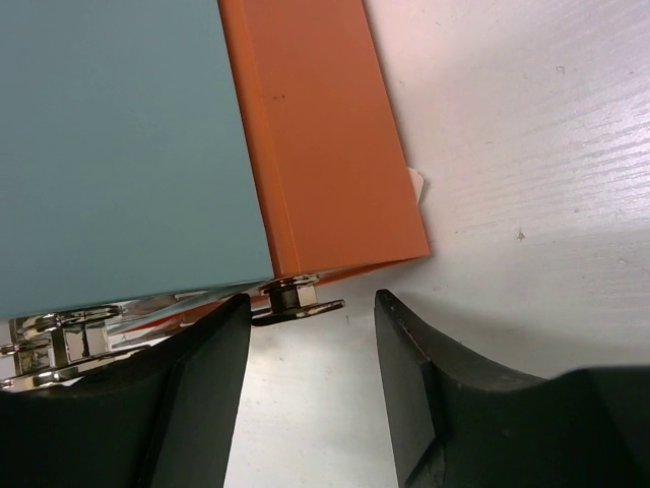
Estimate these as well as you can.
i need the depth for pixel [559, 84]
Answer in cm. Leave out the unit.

11.9

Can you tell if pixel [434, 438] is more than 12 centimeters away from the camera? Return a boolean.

False

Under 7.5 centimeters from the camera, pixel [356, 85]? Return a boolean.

False

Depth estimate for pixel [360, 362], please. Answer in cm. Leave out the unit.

18.4

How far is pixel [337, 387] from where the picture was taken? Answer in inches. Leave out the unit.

7.7

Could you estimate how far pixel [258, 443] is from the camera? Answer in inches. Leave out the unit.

9.8

